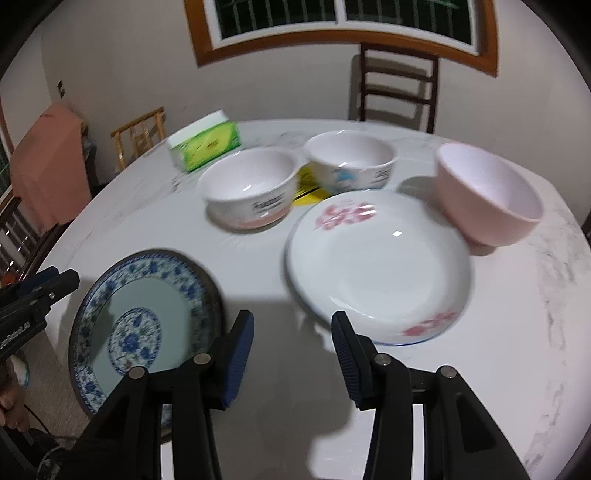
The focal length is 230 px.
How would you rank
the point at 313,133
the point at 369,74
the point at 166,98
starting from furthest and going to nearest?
the point at 166,98 > the point at 369,74 > the point at 313,133

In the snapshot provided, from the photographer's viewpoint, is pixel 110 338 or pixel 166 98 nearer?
pixel 110 338

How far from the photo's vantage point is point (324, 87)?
2.790ft

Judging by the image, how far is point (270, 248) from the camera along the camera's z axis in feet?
0.780

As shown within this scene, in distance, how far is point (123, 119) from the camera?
1156 mm

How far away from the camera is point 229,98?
986 mm

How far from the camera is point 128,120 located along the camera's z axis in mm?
1163

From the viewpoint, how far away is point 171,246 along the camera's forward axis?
26.1 centimetres

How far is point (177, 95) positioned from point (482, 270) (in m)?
1.574

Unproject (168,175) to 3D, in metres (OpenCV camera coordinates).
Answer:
(-0.261, -0.168, 0.407)

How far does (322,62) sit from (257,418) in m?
1.190

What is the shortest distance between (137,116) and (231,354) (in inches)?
73.08

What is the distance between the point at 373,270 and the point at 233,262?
0.141 metres

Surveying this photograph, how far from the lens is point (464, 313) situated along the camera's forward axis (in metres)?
0.159

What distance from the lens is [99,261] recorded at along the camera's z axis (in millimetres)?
266

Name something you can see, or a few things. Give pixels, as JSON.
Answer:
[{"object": "white ribbed bowl", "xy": [250, 192]}, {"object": "pink bowl", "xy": [487, 192]}, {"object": "white cartoon bowl", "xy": [351, 163]}]

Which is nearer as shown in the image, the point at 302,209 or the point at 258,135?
the point at 302,209

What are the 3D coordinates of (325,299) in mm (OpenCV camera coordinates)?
(28, 36, 183)
